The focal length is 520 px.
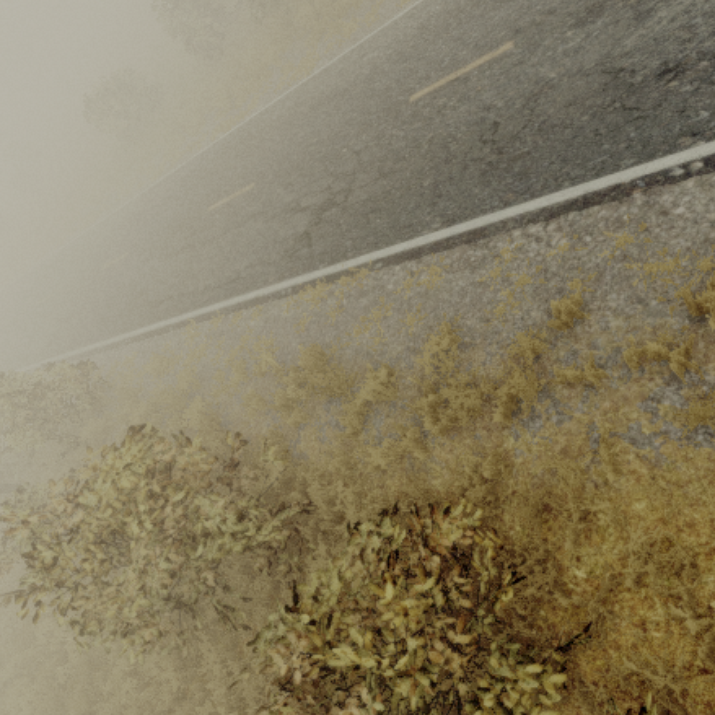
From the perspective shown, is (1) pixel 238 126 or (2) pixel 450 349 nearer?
(2) pixel 450 349

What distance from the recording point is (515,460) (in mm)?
6394

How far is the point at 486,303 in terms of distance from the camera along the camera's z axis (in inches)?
298

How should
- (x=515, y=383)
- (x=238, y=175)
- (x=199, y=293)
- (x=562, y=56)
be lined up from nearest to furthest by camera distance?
(x=515, y=383), (x=562, y=56), (x=199, y=293), (x=238, y=175)

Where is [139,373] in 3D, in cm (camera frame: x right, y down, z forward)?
(-601, 45, 1443)

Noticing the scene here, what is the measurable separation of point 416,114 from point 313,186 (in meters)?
2.82

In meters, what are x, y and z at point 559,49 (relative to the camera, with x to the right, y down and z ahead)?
(3.23, -4.92, 8.32)

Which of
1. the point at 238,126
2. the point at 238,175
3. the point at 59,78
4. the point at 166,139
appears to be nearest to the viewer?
the point at 238,175

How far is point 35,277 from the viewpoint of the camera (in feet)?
93.0

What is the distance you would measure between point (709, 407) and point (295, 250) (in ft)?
27.6

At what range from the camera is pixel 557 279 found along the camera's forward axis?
6.94 metres

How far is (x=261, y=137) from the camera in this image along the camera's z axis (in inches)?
597

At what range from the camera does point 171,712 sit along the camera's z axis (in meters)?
8.70

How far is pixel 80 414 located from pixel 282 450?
9.04 metres

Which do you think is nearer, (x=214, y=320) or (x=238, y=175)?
(x=214, y=320)

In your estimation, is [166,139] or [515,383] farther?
[166,139]

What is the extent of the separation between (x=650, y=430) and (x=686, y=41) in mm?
5245

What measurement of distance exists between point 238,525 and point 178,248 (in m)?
11.1

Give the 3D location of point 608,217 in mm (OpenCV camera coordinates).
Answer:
(3283, -1831, 6789)

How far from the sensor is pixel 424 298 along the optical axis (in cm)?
845

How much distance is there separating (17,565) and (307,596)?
13.6 metres

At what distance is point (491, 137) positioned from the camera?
859cm

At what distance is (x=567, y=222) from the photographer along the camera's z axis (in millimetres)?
7168
